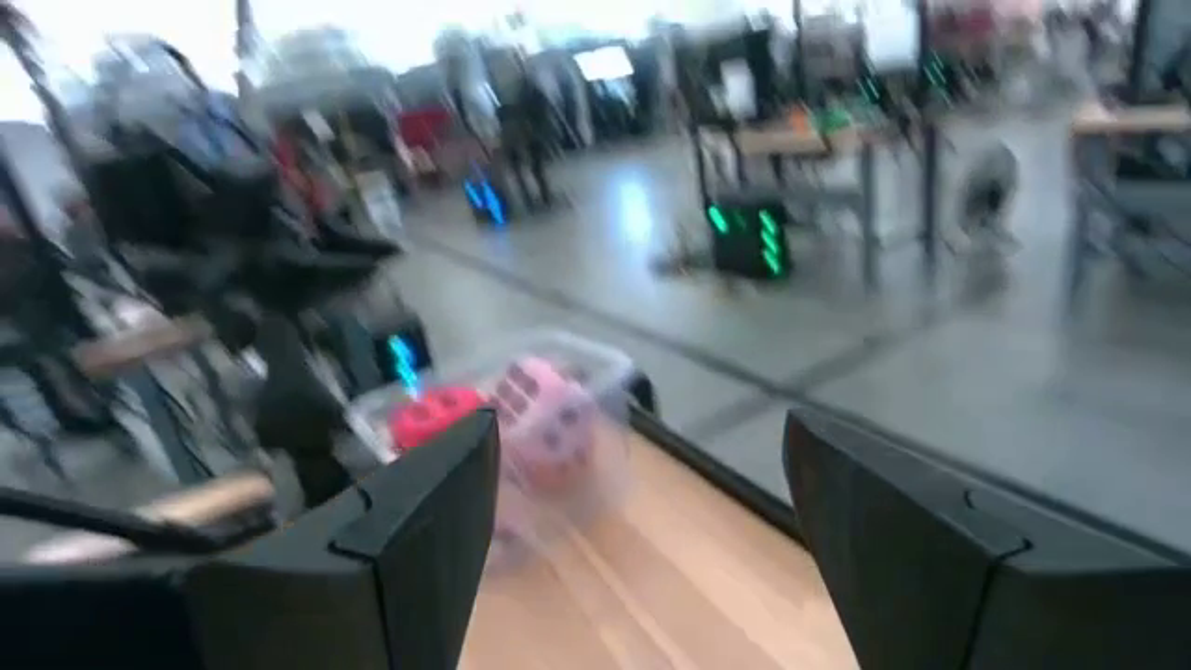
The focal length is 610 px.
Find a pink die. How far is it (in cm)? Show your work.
Pixel: (544, 401)
Edges: (535, 358), (563, 491)
Size in pixels = √((563 − 535)² + (491 − 358)²) = 136 px
Real size ≈ 13.5 cm
Depth = focal length × real size / size in pixels = 610 × 13.5 / 136 = 60.6 cm
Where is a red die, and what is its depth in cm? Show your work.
Pixel: (423, 417)
Edges: (391, 435), (474, 390)
Size in pixels = √((474 − 391)² + (435 − 390)²) = 94 px
Real size ≈ 8.3 cm
Depth = focal length × real size / size in pixels = 610 × 8.3 / 94 = 53.9 cm
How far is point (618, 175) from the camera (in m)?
5.89
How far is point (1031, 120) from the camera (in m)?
4.72
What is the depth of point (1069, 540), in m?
0.06
